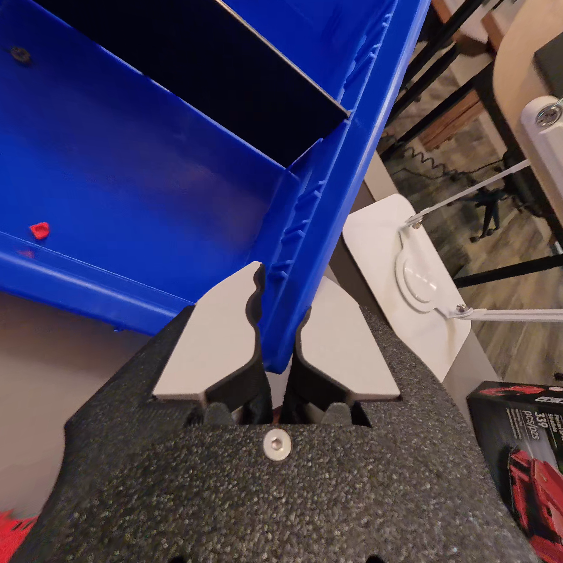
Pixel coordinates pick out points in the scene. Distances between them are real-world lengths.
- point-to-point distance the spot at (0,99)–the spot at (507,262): 322.7 centimeters
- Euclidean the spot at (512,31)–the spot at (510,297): 278.6 centimeters
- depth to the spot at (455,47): 113.0 centimeters
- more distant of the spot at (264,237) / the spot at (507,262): the spot at (507,262)
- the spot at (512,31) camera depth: 16.0 centimeters
